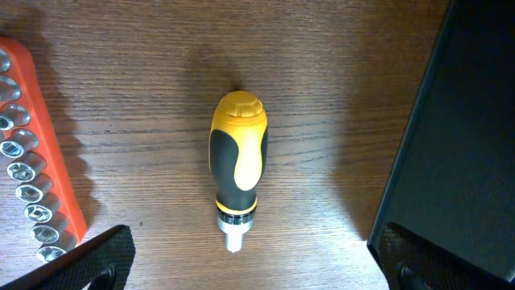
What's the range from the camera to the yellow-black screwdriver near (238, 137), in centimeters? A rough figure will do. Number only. 12
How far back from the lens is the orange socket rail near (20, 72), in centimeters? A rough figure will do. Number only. 11
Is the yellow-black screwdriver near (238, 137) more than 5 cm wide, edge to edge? no
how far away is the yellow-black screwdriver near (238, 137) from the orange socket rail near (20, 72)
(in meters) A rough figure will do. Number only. 0.10
